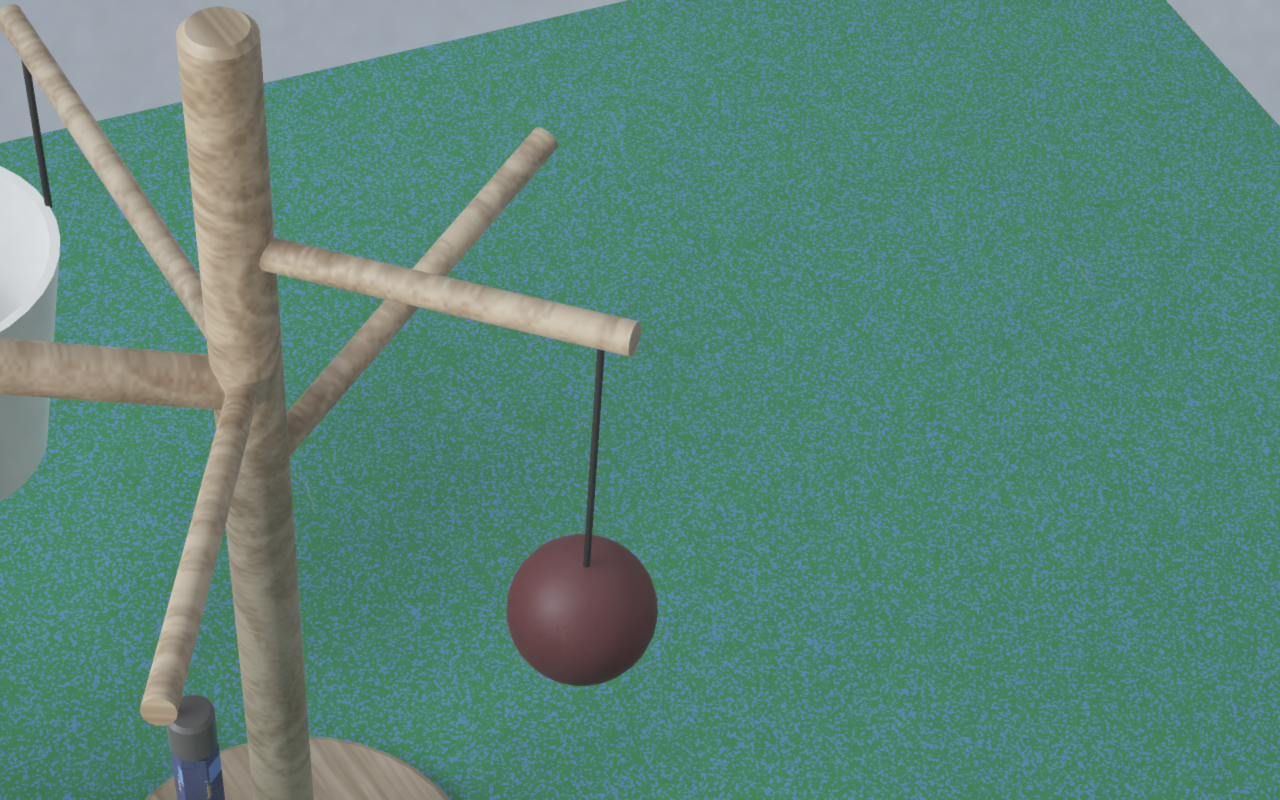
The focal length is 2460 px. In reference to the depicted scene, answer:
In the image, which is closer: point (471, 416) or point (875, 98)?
point (471, 416)

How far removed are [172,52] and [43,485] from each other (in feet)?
4.107

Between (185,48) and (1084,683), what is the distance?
0.481 m

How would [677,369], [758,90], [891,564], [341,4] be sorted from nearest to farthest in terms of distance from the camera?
1. [891,564]
2. [677,369]
3. [758,90]
4. [341,4]

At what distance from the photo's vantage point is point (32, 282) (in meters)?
0.747

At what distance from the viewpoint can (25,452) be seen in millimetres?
748

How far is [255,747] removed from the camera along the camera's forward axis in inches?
28.84

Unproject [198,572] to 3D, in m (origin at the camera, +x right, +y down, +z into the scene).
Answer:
(-0.100, 0.039, 0.555)

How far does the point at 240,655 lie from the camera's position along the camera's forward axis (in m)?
0.704

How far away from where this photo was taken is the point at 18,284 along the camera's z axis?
2.476 feet

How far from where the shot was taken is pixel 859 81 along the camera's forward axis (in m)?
1.127

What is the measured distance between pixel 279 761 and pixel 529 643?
137mm

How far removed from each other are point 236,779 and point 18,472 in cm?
14.5

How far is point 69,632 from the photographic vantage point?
2.916 ft

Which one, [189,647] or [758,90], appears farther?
[758,90]

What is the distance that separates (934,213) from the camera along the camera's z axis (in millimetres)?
1069

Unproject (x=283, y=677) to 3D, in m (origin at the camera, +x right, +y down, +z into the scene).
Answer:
(-0.102, 0.080, 0.705)
